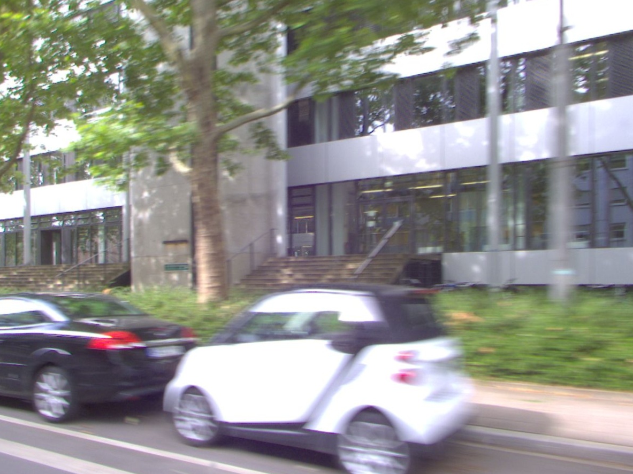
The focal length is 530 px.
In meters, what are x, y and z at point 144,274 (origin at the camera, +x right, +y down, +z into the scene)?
(-7.11, 1.49, 21.36)

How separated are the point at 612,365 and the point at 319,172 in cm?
1758

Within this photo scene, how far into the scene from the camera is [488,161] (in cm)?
2000

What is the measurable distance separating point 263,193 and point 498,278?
29.1ft

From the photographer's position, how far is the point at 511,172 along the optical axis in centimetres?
2052

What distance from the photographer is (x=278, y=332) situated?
5.03 meters

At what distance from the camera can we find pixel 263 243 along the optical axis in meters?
19.7

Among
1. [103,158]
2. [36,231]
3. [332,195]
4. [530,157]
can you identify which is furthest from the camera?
[36,231]

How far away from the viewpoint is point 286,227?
19.5 metres

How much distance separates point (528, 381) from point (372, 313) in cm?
388

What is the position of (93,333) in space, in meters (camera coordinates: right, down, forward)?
(-2.46, 1.01, 5.61)

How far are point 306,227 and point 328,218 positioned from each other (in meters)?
2.07

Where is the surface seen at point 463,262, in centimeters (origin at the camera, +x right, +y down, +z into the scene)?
(553, 92, 2015)

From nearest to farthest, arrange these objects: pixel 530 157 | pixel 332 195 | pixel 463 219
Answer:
pixel 530 157
pixel 463 219
pixel 332 195

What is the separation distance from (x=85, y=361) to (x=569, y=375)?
19.4ft

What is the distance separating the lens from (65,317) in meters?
5.85

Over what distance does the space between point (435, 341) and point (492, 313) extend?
4.26m

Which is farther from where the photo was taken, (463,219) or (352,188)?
(352,188)

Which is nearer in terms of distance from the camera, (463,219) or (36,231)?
(463,219)

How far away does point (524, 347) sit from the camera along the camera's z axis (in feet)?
23.3

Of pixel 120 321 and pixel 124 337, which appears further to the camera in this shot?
pixel 120 321

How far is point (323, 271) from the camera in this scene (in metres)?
17.2

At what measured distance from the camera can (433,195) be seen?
3300 centimetres
